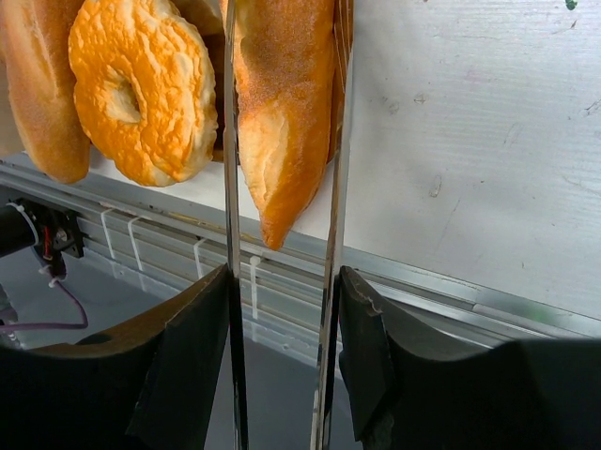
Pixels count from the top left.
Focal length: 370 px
Of the two upright gridlines in a rule-of-thirds overlay, which one, right or left, is closer to the doughnut?
[A] right
[B] left
Answer: [B]
Seen by the camera, which item is not farther left, the doughnut or the baguette?
[A] the baguette
[B] the doughnut
Answer: [A]
